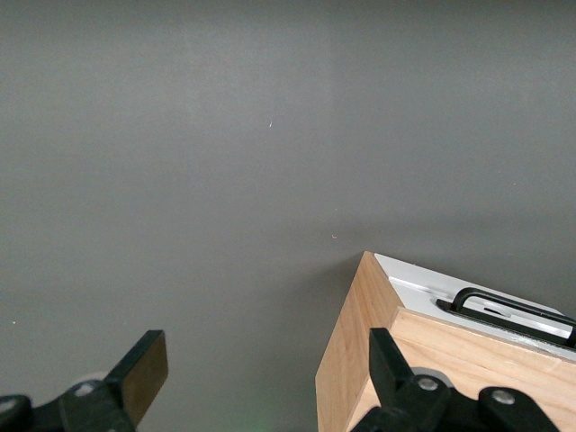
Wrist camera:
Distance of the black handle from the gripper fingertips in cm? Just the number. 33.6
